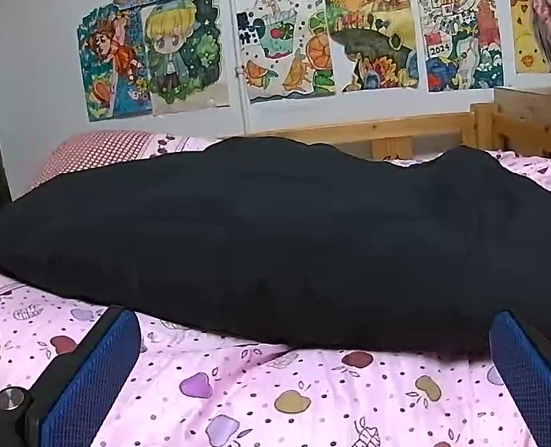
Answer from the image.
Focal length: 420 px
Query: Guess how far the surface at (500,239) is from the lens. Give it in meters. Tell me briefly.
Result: The camera is separated from the surface at (500,239) by 0.26m.
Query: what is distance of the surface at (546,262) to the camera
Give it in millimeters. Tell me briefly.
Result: The estimated depth of the surface at (546,262) from the camera is 239mm.
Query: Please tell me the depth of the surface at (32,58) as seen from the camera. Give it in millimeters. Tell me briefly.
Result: The range from the camera to the surface at (32,58) is 1231mm.
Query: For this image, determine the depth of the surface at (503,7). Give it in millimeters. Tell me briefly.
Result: In this image, the depth of the surface at (503,7) is roughly 1021mm.
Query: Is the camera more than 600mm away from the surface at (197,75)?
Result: Yes.
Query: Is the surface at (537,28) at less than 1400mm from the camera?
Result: Yes.
